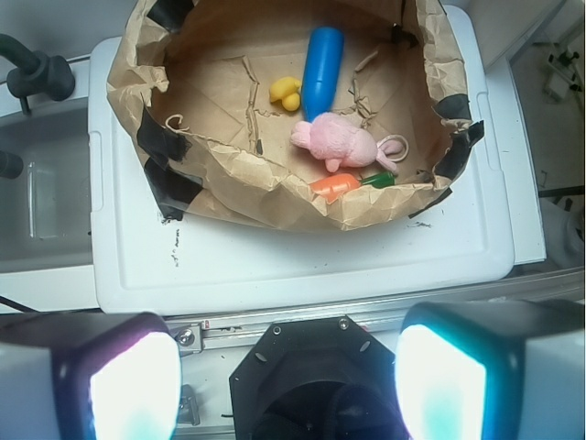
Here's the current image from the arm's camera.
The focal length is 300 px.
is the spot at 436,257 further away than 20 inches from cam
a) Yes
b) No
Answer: b)
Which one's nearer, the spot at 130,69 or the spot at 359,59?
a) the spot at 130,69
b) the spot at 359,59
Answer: a)
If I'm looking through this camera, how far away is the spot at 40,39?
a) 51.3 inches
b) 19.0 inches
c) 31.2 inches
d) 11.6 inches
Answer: d)
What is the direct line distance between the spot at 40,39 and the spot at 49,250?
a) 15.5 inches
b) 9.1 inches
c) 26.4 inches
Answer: b)
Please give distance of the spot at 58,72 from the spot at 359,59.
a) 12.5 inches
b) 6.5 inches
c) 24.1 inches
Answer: a)
